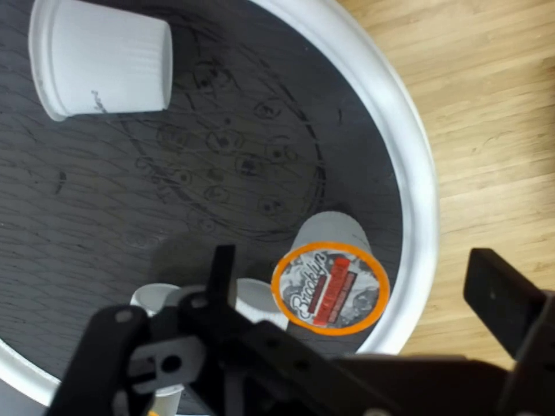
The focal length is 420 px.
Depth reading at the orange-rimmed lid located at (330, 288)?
18.5 centimetres.
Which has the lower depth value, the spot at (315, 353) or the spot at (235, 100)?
The spot at (315, 353).
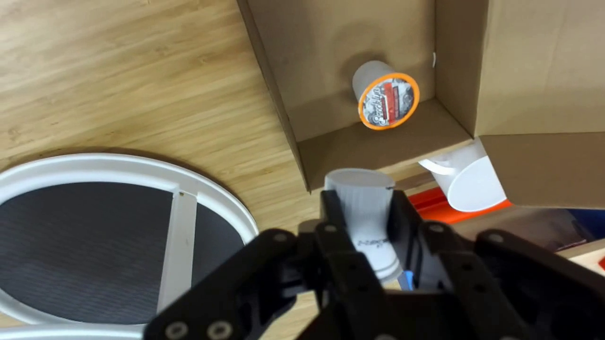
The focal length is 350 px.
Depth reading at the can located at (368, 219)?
15.4 centimetres.
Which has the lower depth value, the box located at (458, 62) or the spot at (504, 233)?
The spot at (504, 233).
